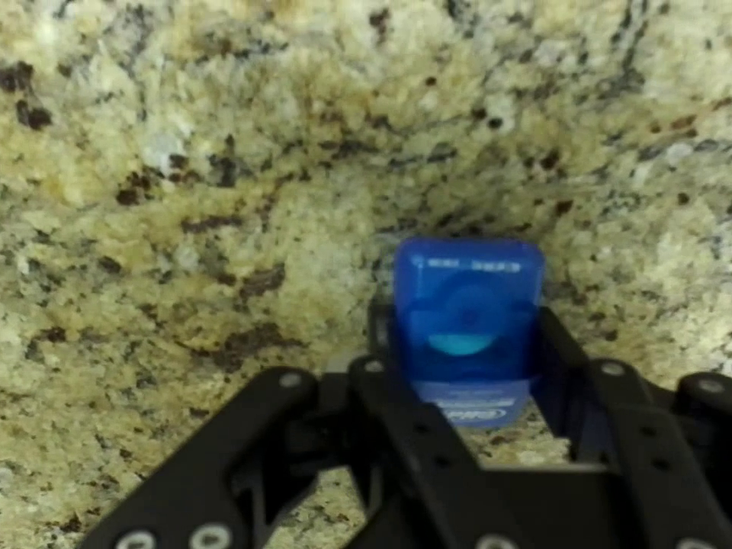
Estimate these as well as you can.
> What's the camera-distance offset of the spot at pixel <56, 219> beyond the spot at pixel <327, 378>? Use meters.
0.035 metres
> What's the camera-distance offset of the spot at pixel <224, 329> beyond the blue case at <470, 305>? Use meters.
0.035 metres
> What's the camera-distance offset of the spot at pixel <127, 130> beyond the spot at pixel <302, 473>? Use meters.
0.033 metres
> How far away does the spot at pixel <8, 39> sit from the point where this was shot? Use meters.
0.140 metres
> Say how far the blue case at <470, 305> is from the spot at pixel <302, 473>. Use meters.
0.061 metres
